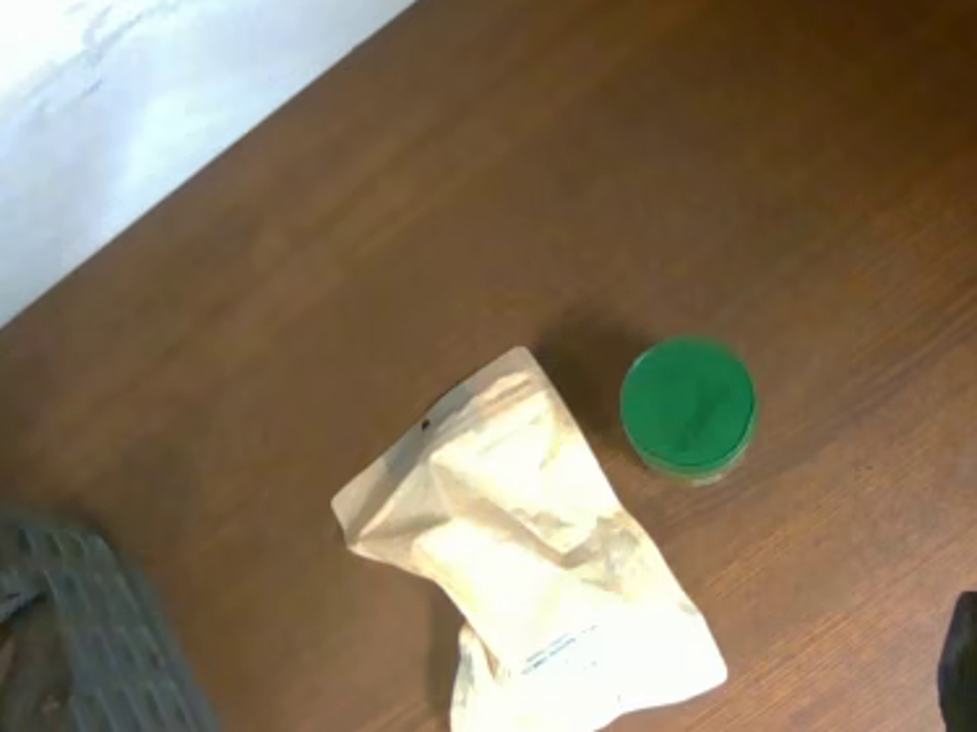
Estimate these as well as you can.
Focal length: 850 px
In a swap of the white pouch and the green-lidded jar, is the green-lidded jar's trip across the image toward the right or left?

left

Which side of the white pouch, left or right in the image, would need padding to protect it from a sideways knock against the green-lidded jar?

right

Once the picture is rotated 180 degrees, which would have the larger top-origin y pixel value, the green-lidded jar or the white pouch?

the green-lidded jar

